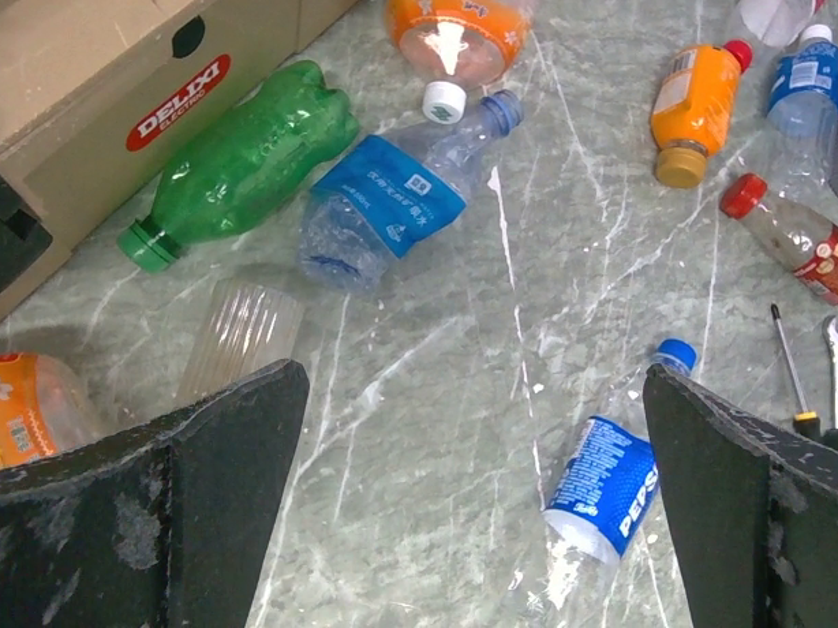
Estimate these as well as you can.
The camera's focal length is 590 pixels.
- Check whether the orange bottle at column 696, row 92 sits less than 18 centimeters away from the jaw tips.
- no
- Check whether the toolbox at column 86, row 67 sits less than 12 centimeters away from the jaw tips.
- no
